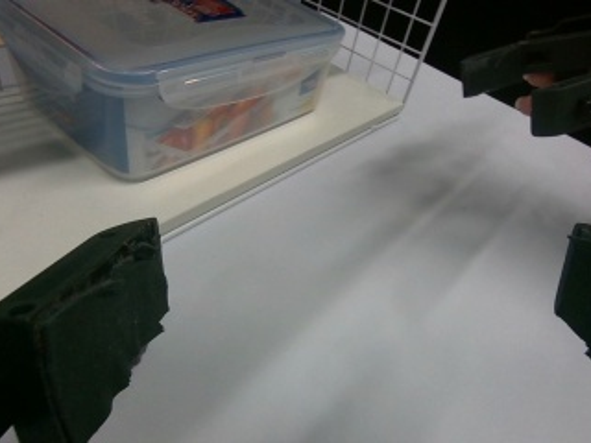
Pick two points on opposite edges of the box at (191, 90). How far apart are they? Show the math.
Actual size ≈ 18.9 cm
Endpoints: (26, 90), (318, 90)
Size in the image = 318 − 26 = 292 px
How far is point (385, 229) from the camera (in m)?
0.27
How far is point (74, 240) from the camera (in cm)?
18.8
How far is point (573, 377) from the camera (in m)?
0.22
